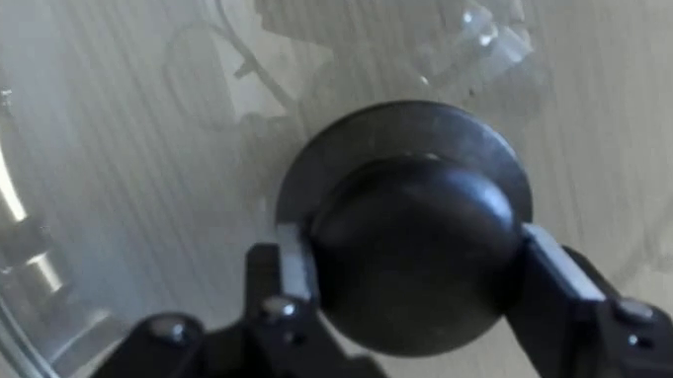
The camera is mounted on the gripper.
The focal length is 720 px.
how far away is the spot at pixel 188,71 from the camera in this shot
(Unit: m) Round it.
0.19 m
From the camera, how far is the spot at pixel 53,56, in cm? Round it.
19 cm
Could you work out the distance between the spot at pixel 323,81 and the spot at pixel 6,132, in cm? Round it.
9 cm
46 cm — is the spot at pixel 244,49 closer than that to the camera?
Yes
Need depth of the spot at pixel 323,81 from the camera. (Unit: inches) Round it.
8 in
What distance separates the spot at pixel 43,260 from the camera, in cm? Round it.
21 cm
